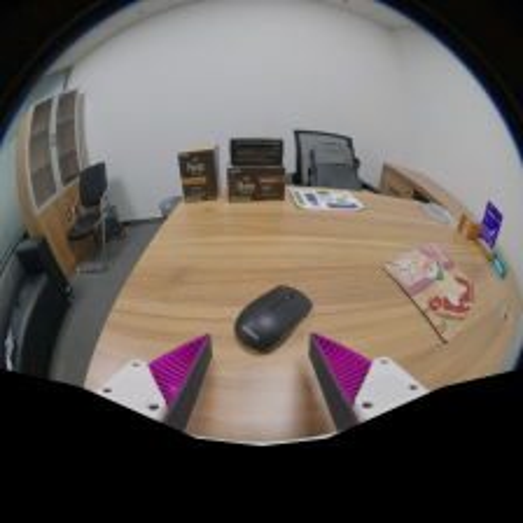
To grasp the dark mouse, the gripper must open about 0.059 meters.
From the lens, the dark mouse is about 0.220 meters away.
